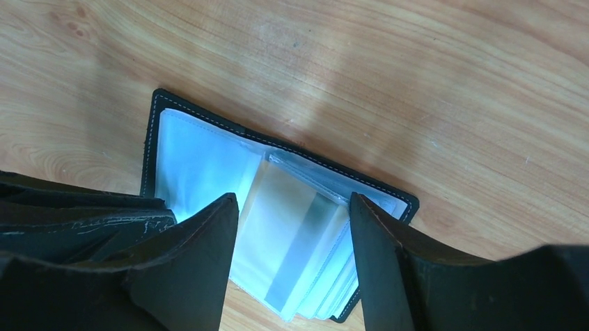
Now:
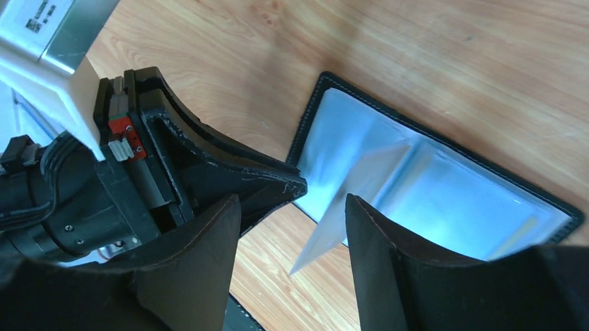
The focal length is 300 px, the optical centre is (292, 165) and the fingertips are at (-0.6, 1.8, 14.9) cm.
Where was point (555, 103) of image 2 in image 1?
[379, 104]
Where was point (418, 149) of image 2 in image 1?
[270, 162]
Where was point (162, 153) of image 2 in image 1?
out of view
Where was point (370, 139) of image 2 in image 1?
[223, 158]
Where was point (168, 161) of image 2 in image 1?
out of view
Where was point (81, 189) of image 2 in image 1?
out of view
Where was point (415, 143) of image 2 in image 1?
[266, 156]
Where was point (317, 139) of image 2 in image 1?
[168, 165]
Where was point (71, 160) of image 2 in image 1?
out of view
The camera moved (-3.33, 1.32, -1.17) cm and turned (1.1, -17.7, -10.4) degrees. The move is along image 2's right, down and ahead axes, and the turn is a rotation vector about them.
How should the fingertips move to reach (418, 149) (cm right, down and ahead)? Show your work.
Match in image 1: (270, 162)
Lens distortion: small
Without the rotation = (270, 162) rotated by (-1.1, 17.7, 10.4) degrees = (364, 172)
Shift in x = 364 - 418 = -54 px
Pixels from centre = 364 - 292 = 72 px
Depth = (focal length * move right - pixels from centre * move ahead) / shift = (300 * (-3.33) - 72 * (-1.17)) / (-54) = (-999 - (-84.24)) / (-54) = -914.76 / (-54) = 16.9 cm
Right of the camera = (x - centre x) * depth / focal length = (418 - 292) * 16.9 / 300 = 7.1 cm
Down from the camera = (y - centre y) * depth / focal length = (149 - 165) * 16.9 / 300 = -0.9 cm
From the fingertips = (right, down, depth) - fingertips = (7.1, -0.9, 16.9) - (-0.6, 1.8, 14.9) = (7.7, -2.7, 2.0) cm
Would the fingertips close on that exact spot? no
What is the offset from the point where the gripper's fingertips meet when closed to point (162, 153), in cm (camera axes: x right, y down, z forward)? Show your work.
Match in image 1: out of view, so can't triangulate
Depth by eye ~ 13.0 cm
Right of the camera = (x - centre x) * depth / focal length = (162 - 292) * 13.0 / 300 = -5.6 cm
Down from the camera = (y - centre y) * depth / focal length = (153 - 165) * 13.0 / 300 = -0.5 cm
From the fingertips = (right, down, depth) - fingertips = (-5.6, -0.5, 13.0) - (-0.6, 1.8, 14.9) = (-5.0, -2.3, -1.9) cm
Would the fingertips close on that exact spot? no
